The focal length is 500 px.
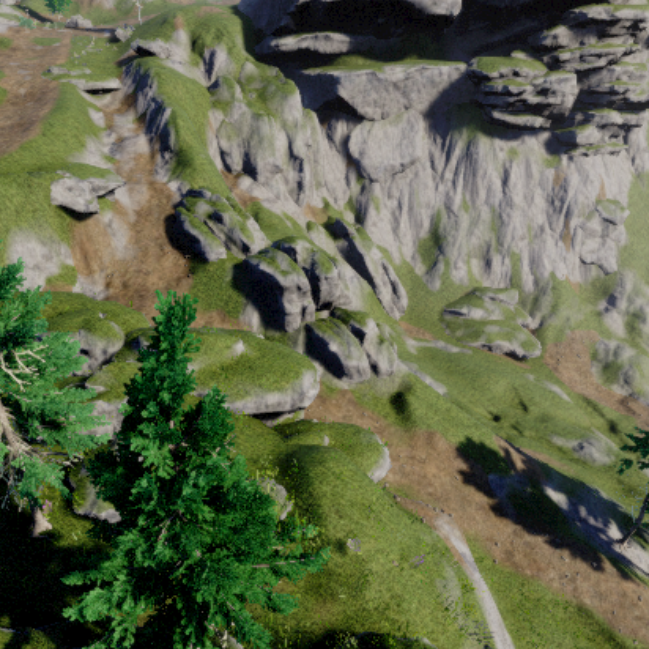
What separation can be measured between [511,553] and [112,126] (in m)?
50.3

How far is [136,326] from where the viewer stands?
27.4 m

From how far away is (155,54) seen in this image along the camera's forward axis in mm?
58175

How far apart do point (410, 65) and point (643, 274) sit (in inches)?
1625

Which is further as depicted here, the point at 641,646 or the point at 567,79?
the point at 567,79

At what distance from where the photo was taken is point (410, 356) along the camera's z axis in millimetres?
53741

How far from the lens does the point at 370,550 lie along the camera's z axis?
17.7 meters

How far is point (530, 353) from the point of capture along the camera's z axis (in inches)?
2390

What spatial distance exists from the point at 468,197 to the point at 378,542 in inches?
2315

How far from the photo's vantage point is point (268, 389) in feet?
80.0

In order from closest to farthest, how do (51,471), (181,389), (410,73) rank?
(181,389), (51,471), (410,73)

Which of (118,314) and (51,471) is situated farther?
(118,314)

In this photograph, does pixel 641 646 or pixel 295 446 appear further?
pixel 641 646

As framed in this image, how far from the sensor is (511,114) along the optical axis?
6731 centimetres

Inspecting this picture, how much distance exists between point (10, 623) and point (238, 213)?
34.3 metres

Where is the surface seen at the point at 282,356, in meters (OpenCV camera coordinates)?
(-2.31, 1.74, 26.33)

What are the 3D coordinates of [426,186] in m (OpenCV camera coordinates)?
(12.68, -17.68, 68.72)

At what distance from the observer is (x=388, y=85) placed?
64.7 metres

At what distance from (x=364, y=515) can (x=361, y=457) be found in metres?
5.05

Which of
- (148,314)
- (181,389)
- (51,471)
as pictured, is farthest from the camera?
(148,314)

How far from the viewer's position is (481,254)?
68.9 metres

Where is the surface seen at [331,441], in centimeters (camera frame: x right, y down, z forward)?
(23, 564, 2397)

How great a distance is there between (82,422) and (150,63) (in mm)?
52084
